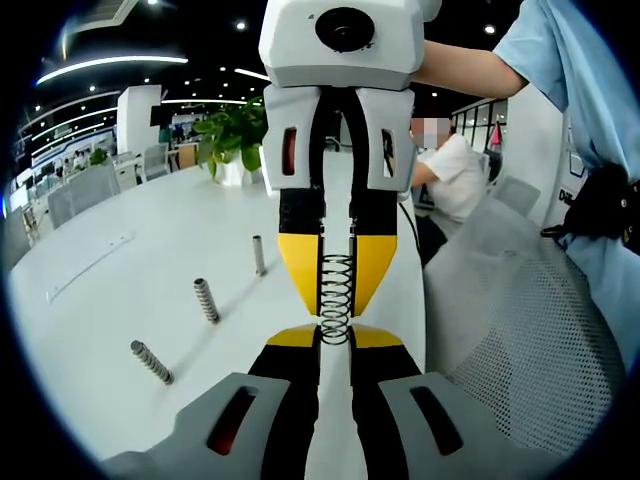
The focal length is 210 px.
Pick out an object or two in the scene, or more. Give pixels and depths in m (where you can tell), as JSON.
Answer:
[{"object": "spring", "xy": [336, 285]}, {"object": "bare metal pin", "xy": [259, 255], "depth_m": 0.270}]

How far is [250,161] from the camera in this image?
1.895 feet

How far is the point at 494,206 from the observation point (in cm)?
22.0

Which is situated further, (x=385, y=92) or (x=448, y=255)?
(x=448, y=255)

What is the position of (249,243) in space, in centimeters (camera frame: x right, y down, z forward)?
(-13.8, 1.7, 35.3)

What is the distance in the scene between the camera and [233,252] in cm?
32.4

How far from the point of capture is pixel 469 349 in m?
0.17

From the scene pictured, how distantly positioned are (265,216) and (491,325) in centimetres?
45.3

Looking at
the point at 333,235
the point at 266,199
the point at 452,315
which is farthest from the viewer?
the point at 266,199

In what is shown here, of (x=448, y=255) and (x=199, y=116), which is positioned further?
(x=199, y=116)

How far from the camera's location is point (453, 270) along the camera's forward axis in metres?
0.25

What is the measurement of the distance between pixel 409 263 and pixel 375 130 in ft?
0.93

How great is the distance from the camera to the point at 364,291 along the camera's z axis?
104 millimetres

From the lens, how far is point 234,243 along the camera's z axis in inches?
13.74

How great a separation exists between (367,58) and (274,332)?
0.24 metres

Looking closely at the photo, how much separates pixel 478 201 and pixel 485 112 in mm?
4224

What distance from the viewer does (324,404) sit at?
0.443 feet

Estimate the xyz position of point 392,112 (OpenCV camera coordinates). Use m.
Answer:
(0.034, -0.064, 0.096)
